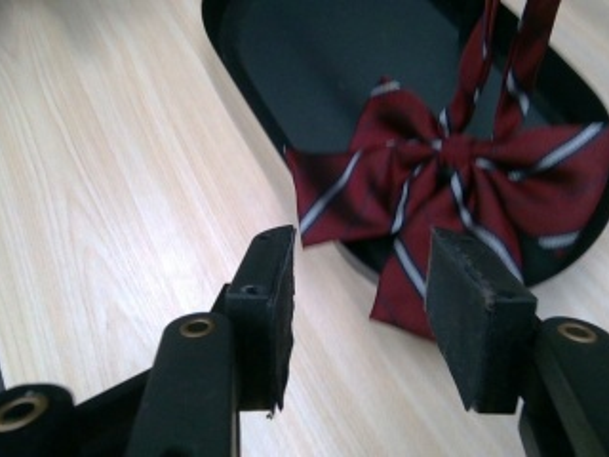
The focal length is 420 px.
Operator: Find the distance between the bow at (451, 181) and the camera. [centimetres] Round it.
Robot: approx. 20 centimetres
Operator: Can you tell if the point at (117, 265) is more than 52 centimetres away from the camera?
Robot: nope
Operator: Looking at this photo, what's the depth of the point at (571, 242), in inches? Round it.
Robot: approx. 7 inches
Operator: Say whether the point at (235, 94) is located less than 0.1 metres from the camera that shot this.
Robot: nope
